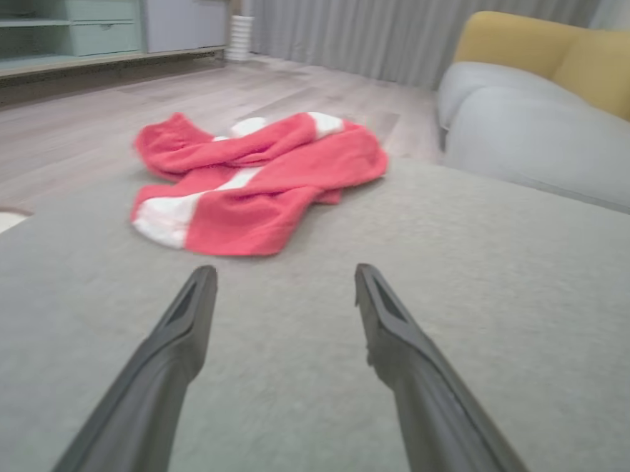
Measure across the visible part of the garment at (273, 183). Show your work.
Real size ≈ 19.7 cm
Endpoints: (148, 185), (366, 183)
Size in pixels = √((366 - 148)² + (185 - 183)²) = 218 px
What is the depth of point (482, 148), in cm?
77.7
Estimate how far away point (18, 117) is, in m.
1.41
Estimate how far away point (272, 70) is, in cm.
299.0
